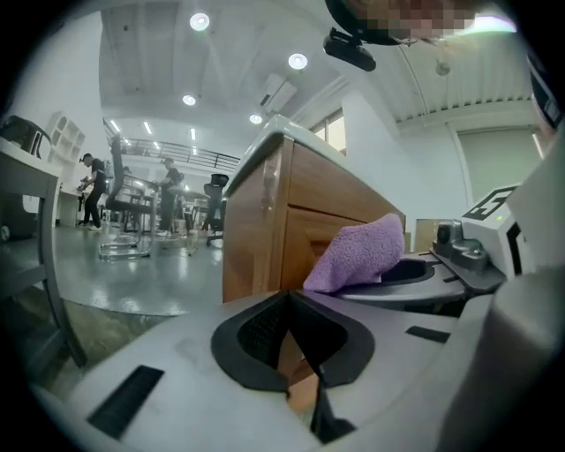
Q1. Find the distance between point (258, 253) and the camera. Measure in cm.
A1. Roughly 15 centimetres.

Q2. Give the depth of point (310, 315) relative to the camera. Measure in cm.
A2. Roughly 8 centimetres.

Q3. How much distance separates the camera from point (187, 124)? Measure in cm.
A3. Roughly 395 centimetres.

